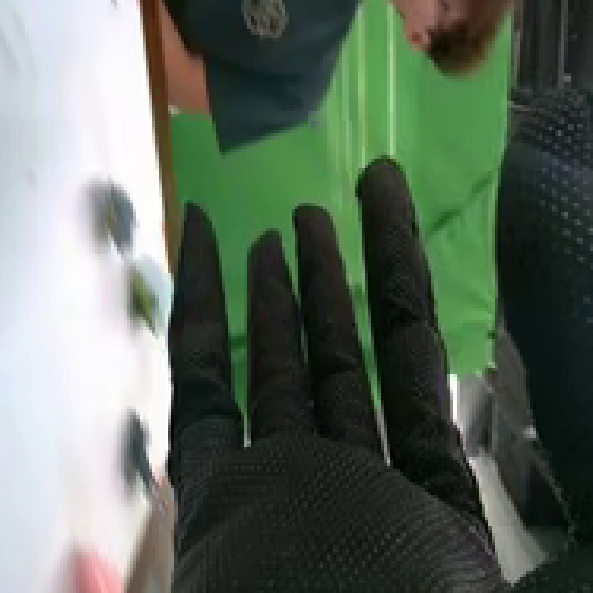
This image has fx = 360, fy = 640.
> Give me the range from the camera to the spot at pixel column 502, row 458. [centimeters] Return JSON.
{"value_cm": 316.9}
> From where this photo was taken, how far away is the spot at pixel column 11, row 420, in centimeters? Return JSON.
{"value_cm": 21.1}
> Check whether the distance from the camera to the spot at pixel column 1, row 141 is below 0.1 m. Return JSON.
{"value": false}
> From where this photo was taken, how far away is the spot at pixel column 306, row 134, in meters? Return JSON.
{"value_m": 1.385}
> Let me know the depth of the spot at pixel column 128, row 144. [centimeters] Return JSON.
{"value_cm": 35.7}
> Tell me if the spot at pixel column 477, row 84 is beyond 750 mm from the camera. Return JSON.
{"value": true}
